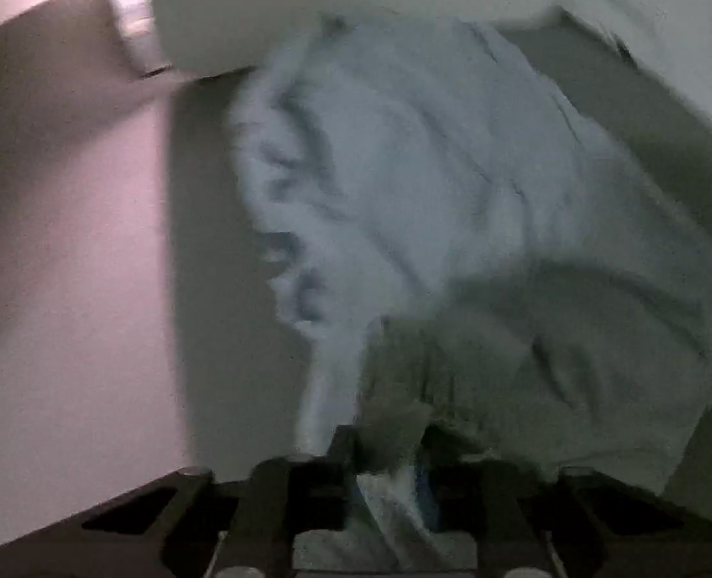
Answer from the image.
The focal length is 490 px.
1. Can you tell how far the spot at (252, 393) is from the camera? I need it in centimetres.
approximately 25.8 centimeters
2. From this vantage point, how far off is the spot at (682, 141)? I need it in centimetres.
approximately 35.3 centimeters
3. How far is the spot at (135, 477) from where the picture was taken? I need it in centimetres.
approximately 23.5 centimeters
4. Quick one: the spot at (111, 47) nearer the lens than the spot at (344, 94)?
nope
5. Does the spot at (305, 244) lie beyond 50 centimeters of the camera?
nope
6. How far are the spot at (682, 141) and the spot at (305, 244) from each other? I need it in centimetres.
approximately 33.9 centimeters
